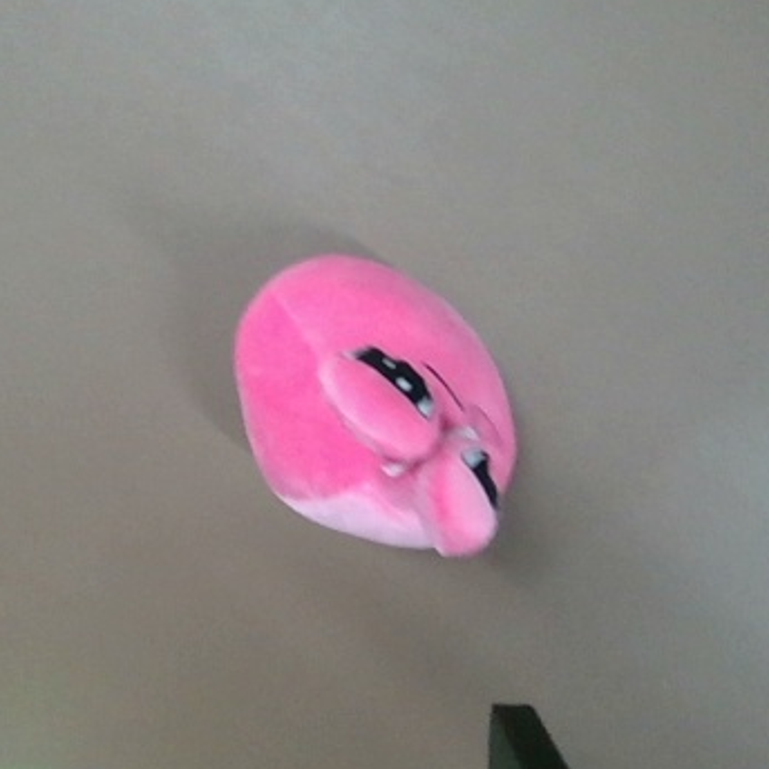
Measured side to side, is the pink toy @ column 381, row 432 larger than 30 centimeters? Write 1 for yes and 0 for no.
0
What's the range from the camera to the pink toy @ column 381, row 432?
Approximately 39 centimeters.
